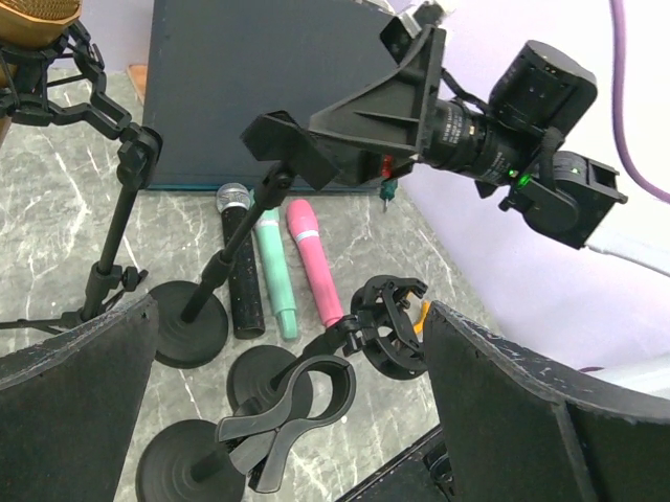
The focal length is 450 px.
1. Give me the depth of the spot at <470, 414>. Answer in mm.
107 mm.
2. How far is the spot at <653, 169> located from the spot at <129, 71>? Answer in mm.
834 mm.
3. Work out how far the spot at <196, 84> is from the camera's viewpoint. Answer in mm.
563 mm.
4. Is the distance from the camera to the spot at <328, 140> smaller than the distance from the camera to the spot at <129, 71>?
Yes.
